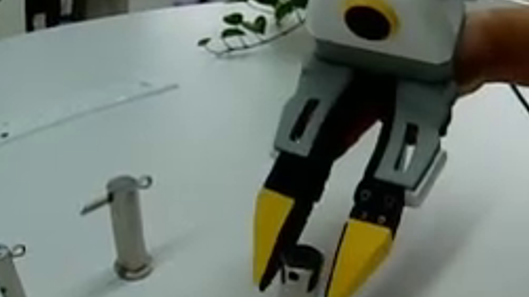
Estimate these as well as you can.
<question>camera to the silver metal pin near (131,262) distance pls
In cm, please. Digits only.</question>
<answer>25.8</answer>
